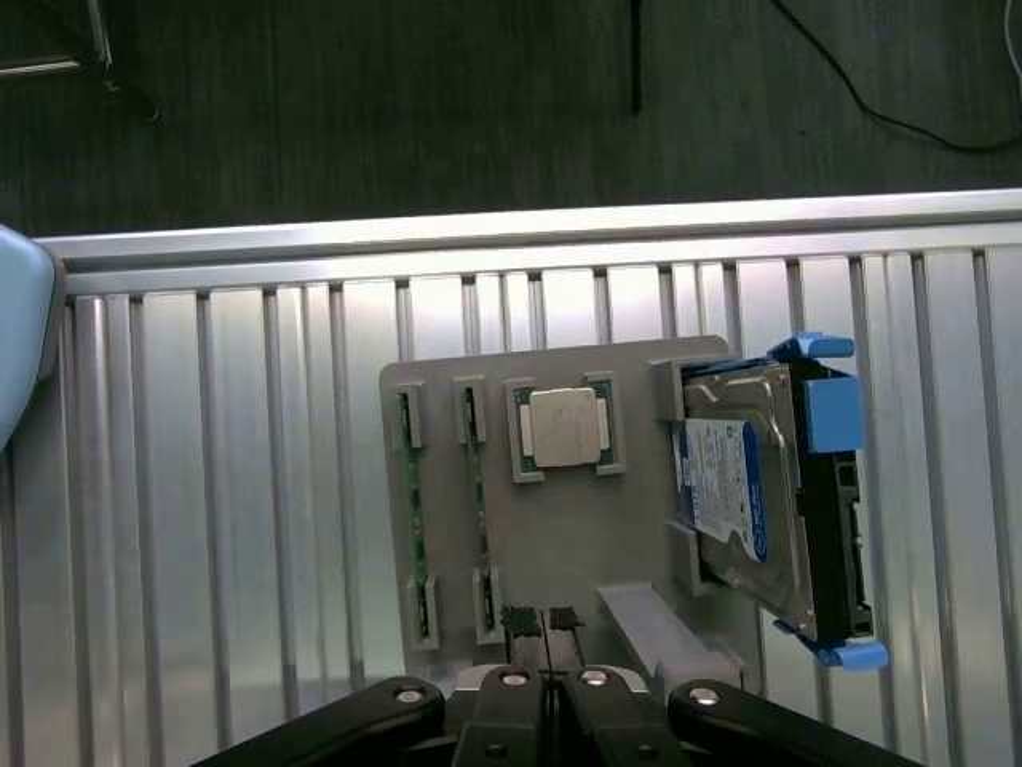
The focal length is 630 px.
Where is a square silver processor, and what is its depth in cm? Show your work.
Position in the image: (566, 432)
Opposite edges: (562, 388), (568, 465)
Apparent span = sqrt((568 - 562)^2 + (465 - 388)^2) = 77 px
Physical span ≈ 4.3 cm
Distance from the camera = focal length * physical span / apparent span = 630 * 4.3 / 77 = 35.2 cm
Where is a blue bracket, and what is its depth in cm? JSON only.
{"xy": [859, 655], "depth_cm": 21.3}
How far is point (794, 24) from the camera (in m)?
1.301
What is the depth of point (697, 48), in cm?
128.6
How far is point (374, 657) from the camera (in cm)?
36.7
